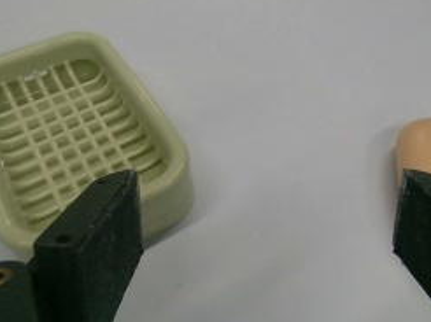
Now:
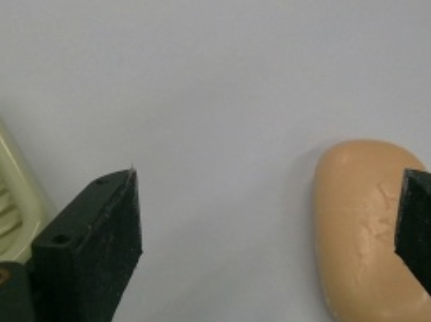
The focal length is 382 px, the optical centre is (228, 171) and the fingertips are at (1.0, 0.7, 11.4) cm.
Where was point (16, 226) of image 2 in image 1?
[156, 163]
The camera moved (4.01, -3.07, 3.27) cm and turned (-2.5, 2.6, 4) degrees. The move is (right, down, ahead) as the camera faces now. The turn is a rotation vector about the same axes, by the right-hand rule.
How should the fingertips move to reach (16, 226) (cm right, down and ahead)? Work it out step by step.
Same point in image 1: (156, 163)
Lens distortion: small
Corrected for the turn = (156, 163) rotated by (2.5, -2.6, -4) degrees = (137, 152)
Parallax in x = 137 - 16 = 121 px
Pixels from centre = 137 - 228 = -91 px
Depth = (focal length · move right - pixels from centre · move ahead) / parallax = (382 · 4.01 - (-91) · 3.27) / 121 = (1531.82 - (-297.57)) / 121 = 1829.39 / 121 = 15.1 cm
Right of the camera = (x - centre x) · depth / focal length = (16 - 228) · 15.1 / 382 = -8.4 cm
Down from the camera = (y - centre y) · depth / focal length = (226 - 171) · 15.1 / 382 = 2.2 cm
Offset = (right, down, depth) - fingertips = (-8.4, 2.2, 15.1) - (1.0, 0.7, 11.4) = (-9.4, 1.5, 3.7) cm
Between the fingers? no
